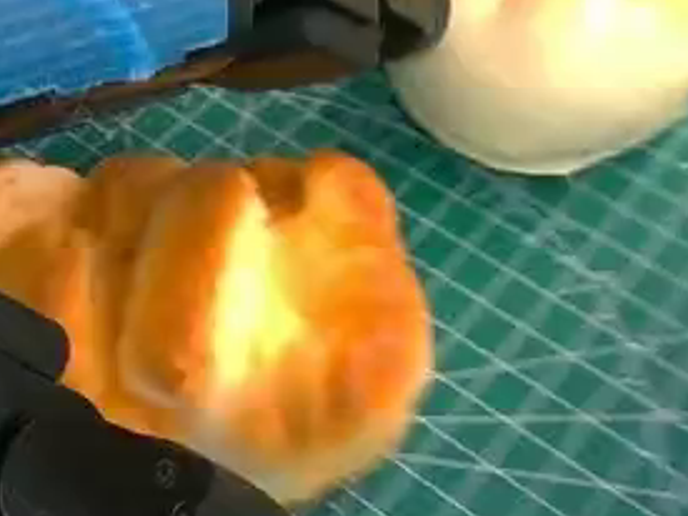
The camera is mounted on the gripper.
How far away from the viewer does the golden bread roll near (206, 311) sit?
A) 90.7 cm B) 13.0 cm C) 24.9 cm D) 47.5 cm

B)

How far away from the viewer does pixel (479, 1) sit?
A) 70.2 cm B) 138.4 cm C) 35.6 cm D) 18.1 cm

D)

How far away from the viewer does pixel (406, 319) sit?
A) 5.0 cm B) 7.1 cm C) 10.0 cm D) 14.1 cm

D)

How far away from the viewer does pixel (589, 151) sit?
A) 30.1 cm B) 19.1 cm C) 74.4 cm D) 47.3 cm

B)

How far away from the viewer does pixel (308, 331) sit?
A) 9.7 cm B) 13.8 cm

B)

